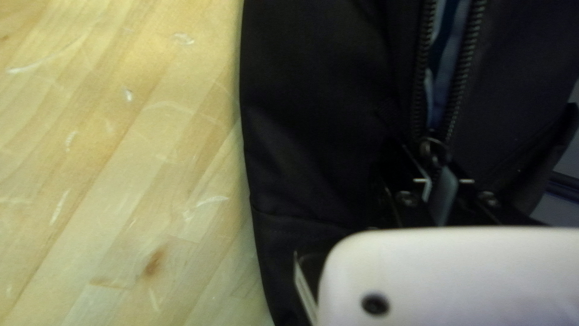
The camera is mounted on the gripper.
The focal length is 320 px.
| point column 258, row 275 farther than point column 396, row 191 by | 15.6cm |
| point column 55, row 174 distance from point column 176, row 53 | 9.1cm |
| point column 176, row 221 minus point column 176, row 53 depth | 3.4cm |
